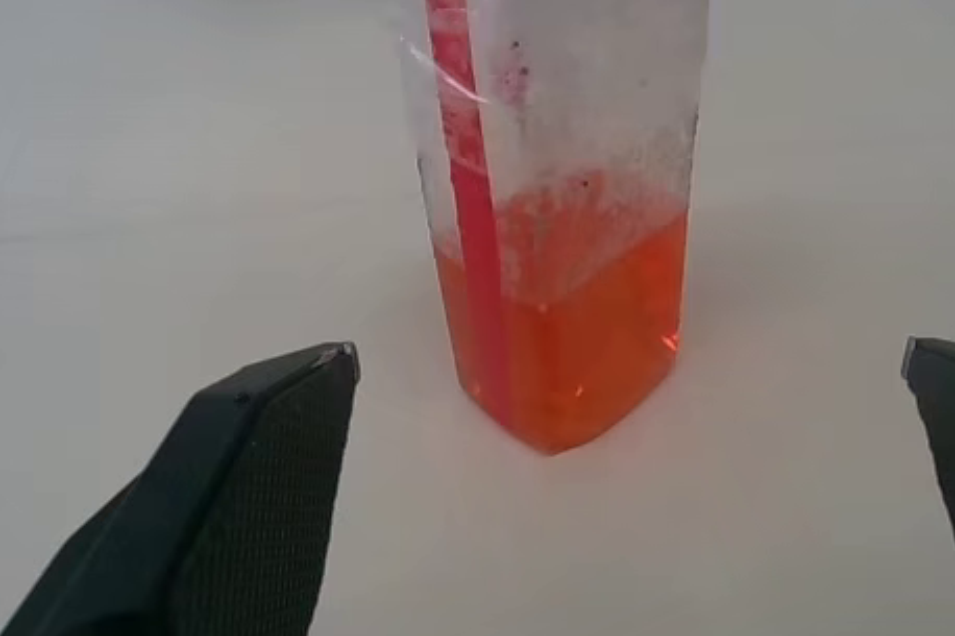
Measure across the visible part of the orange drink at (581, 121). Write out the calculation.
Physical size ≈ 6.1 cm
Endpoints: (411, 121), (697, 121)
Apparent size = 697 - 411 = 286 px
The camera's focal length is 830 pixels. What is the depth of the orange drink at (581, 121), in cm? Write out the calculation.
Distance = focal length * physical size / apparent size = 830 * 6.1 / 286 = 17.7 cm
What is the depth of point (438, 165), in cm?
16.6
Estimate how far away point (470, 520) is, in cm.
19.3
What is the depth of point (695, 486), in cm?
19.8
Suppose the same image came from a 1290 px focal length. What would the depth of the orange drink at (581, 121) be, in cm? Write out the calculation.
Distance = focal length * physical size / apparent size = 1290 * 6.1 / 286 = 27.5 cm
